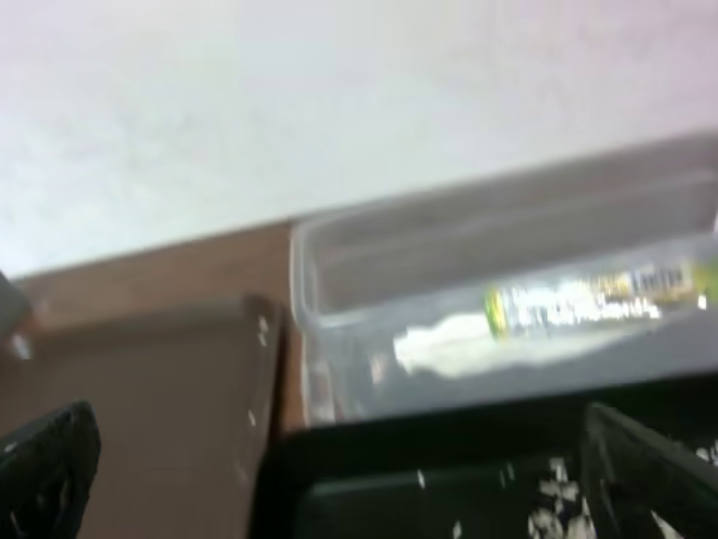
Between the spot at pixel (335,458) and the spot at pixel (376,400), the one closer to the camera is the spot at pixel (335,458).
distance from the spot at pixel (555,416) to the spot at pixel (3,129) is roughly 24.6 inches
The 3D distance between the spot at pixel (376,400) and the spot at pixel (332,318) comes to 3.9 inches.
In camera coordinates, the spot at pixel (111,473) has a depth of 12.3 inches.
The camera is separated from the spot at pixel (258,312) by 17.4 inches.
The spot at pixel (332,318) appears at a camera distance of 16.2 inches.
Relative to the camera, the spot at pixel (555,416) sits at a depth of 10.6 inches.
